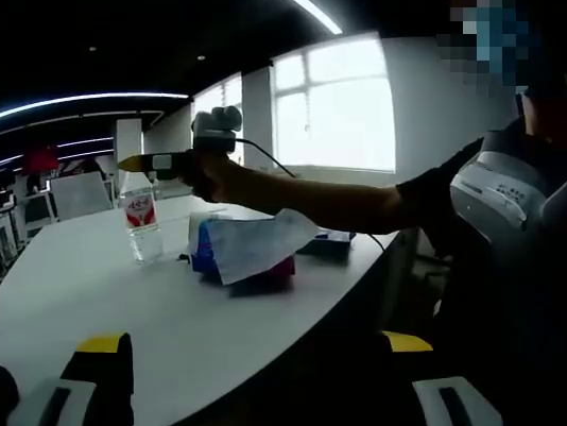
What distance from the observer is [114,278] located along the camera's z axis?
0.262 m

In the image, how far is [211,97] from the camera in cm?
411.5

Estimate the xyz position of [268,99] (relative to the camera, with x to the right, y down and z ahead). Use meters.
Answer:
(-0.203, -1.785, 3.203)

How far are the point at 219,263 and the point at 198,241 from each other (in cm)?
5.6

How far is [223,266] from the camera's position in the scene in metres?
0.263

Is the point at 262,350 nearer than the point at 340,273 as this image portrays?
Yes

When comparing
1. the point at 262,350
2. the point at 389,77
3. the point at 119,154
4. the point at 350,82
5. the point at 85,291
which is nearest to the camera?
the point at 262,350

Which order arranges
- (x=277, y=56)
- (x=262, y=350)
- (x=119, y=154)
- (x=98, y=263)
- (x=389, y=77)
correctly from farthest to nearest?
(x=119, y=154)
(x=277, y=56)
(x=389, y=77)
(x=98, y=263)
(x=262, y=350)

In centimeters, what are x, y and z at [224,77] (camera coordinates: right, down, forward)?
(-106.9, -268.2, 370.6)

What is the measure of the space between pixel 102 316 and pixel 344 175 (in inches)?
107.59

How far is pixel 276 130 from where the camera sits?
326.1cm

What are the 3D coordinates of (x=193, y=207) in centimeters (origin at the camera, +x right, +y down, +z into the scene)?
(-35.1, -2.4, 83.4)

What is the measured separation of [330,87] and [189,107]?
3407 millimetres

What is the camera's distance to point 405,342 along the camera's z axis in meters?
0.079

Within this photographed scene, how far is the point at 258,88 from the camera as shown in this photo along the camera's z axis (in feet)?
10.755

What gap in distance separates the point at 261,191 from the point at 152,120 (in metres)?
6.770

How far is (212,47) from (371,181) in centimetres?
312.8

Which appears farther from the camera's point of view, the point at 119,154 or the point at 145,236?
the point at 119,154

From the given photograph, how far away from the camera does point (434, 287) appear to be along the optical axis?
1494 mm

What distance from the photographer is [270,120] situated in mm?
3261

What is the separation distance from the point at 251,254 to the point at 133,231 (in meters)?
0.207

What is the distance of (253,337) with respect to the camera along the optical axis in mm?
181

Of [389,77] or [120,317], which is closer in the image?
[120,317]
